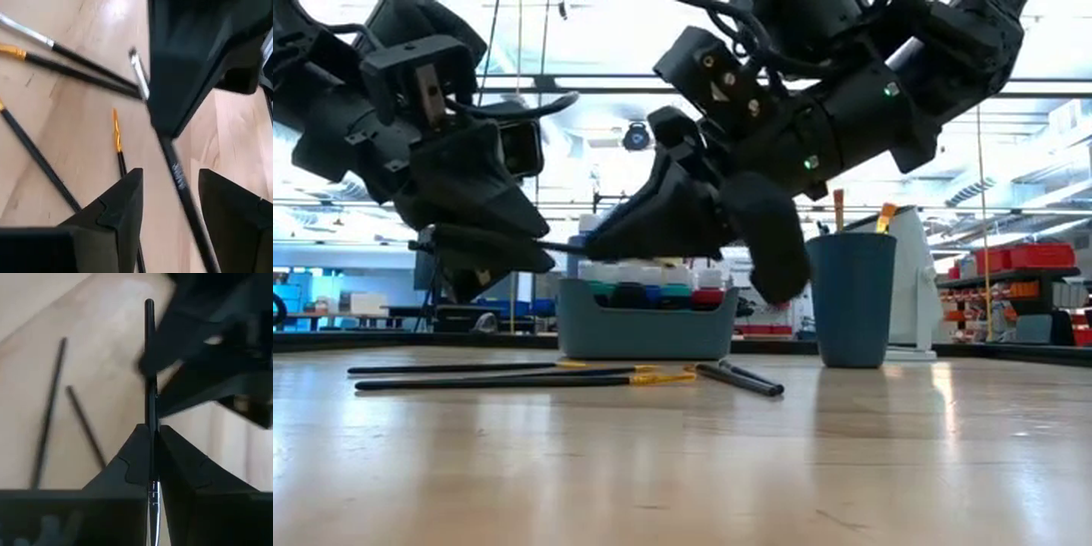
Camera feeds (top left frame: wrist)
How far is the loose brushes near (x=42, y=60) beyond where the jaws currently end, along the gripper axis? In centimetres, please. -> 9.7cm.
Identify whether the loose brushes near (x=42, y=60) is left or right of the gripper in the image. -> From what I can see, left.
